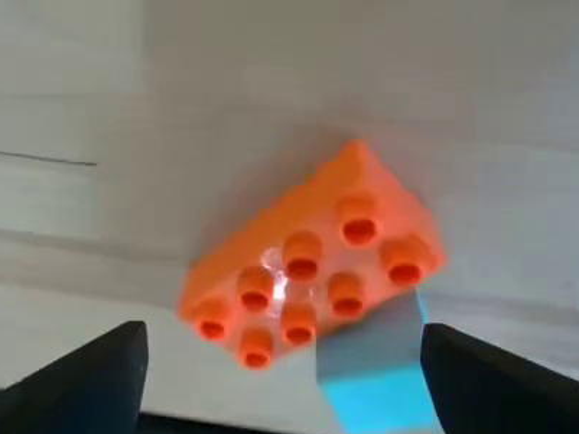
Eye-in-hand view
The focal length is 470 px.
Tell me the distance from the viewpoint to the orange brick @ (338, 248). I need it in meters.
0.101m
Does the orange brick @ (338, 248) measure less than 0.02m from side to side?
no
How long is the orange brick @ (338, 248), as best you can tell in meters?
0.058m
